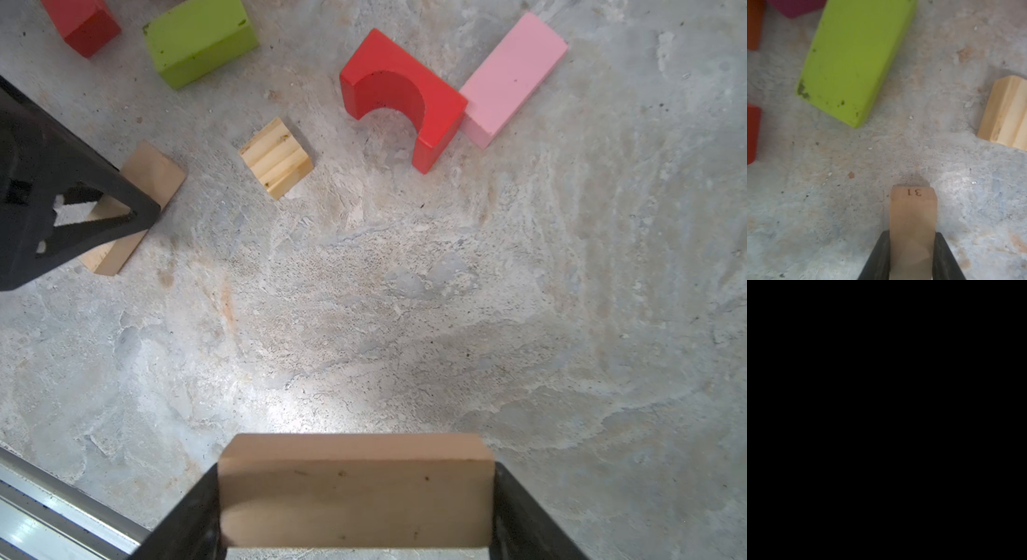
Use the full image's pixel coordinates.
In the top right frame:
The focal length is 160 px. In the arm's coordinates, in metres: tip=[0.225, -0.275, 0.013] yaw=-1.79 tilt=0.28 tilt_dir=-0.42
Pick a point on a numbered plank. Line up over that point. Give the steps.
Numbered plank: at (912, 211)
Spot straight below the gripper: (906, 239)
Gap right in the picture ~ 0.003 m
Gap up in the picture ~ 0.023 m
Picture right, in the arm's axes = (cos(yaw), sin(yaw)) = (cos(-1.79), sin(-1.79)) = (-0.217, -0.976)
Picture up, in the arm's axes = (-sin(yaw), cos(yaw)) = (0.976, -0.217)
Move = gap right * picture right + gap up * picture up = 0.003 * (-0.217, -0.976) + 0.023 * (0.976, -0.217) = (0.022, -0.008) m
New position = tip + move = (0.225, -0.275) + (0.022, -0.008) = (0.247, -0.283) m
Distance to move = sqrt(0.022**2 + (-0.008)**2) = 0.023 m
Lined up before moving (within 0.02 m)? 0.023 >= 0.02, so no
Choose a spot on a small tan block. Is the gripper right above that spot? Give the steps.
Small tan block: at (1020, 114)
Spot straight below the gripper: (906, 239)
Gap right in the picture ~ 0.055 m
Gap up in the picture ~ 0.069 m
Picture right, in the arm's axes = (cos(yaw), sin(yaw)) = (cos(-1.79), sin(-1.79)) = (-0.217, -0.976)
Picture up, in the arm's axes = (-sin(yaw), cos(yaw)) = (0.976, -0.217)
Move = gap right * picture right + gap up * picture up = 0.055 * (-0.217, -0.976) + 0.069 * (0.976, -0.217) = (0.055, -0.069) m
New position = tip + move = (0.225, -0.275) + (0.055, -0.069) = (0.280, -0.344) m
Distance to move = sqrt(0.055**2 + (-0.069)**2) = 0.088 m
Lined up (within 0.02 m)? 0.088 >= 0.02, so no
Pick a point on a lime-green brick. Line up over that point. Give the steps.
Lime-green brick: at (852, 60)
Spot straight below the gripper: (906, 239)
Gap right in the picture ~ -0.024 m
Gap up in the picture ~ 0.089 m
Picture right, in the arm's axes = (cos(yaw), sin(yaw)) = (cos(-1.79), sin(-1.79)) = (-0.217, -0.976)
Picture up, in the arm's axes = (-sin(yaw), cos(yaw)) = (0.976, -0.217)
Move = gap right * picture right + gap up * picture up = -0.024 * (-0.217, -0.976) + 0.089 * (0.976, -0.217) = (0.092, 0.004) m
New position = tip + move = (0.225, -0.275) + (0.092, 0.004) = (0.317, -0.271) m
Distance to move = sqrt(0.092**2 + 0.004**2) = 0.092 m
Lined up before moving (within 0.02 m)? 0.092 >= 0.02, so no
